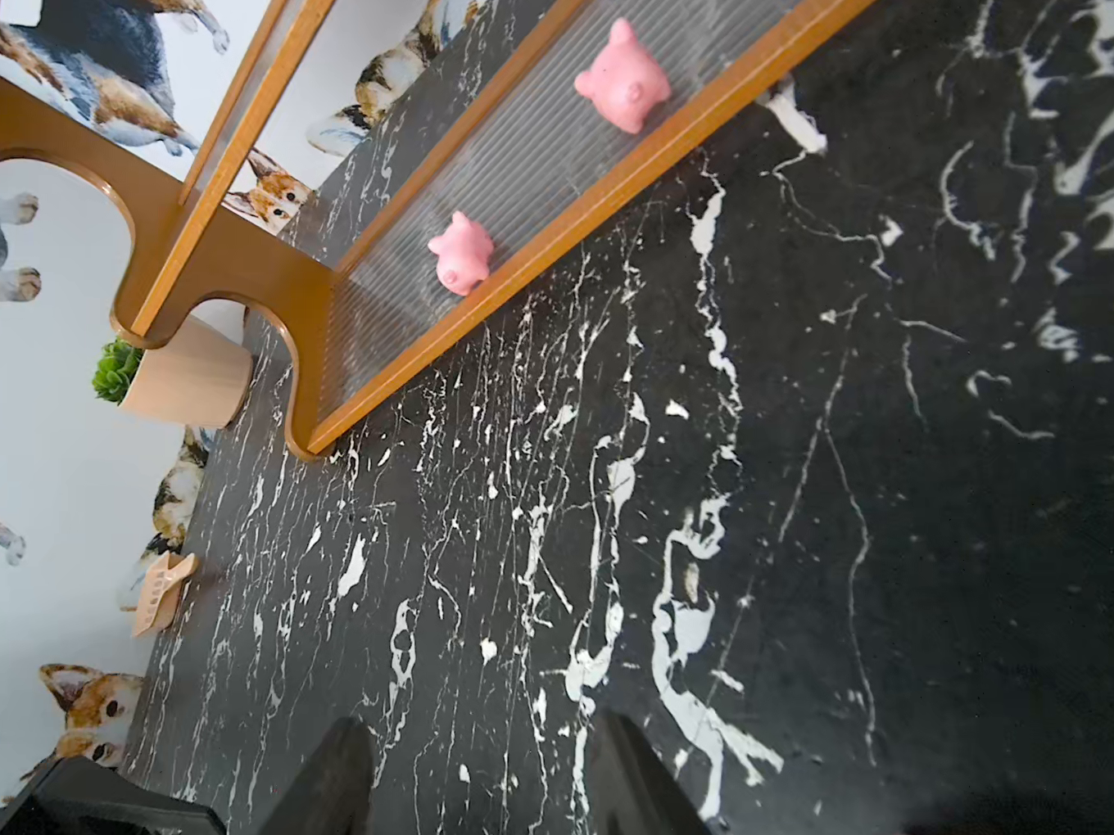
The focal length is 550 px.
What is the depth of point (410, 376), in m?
0.359
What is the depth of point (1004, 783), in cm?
12.7
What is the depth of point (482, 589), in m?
0.279
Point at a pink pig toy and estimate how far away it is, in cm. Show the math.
Location: (622, 83)
Edges: (599, 54), (656, 103)
Size in pixels = sqrt((656 - 599)^2 + (103 - 54)^2) = 75 px
Actual size ≈ 3.6 cm
Distance from the camera = focal length * actual size / size in pixels = 550 * 3.6 / 75 = 26.4 cm
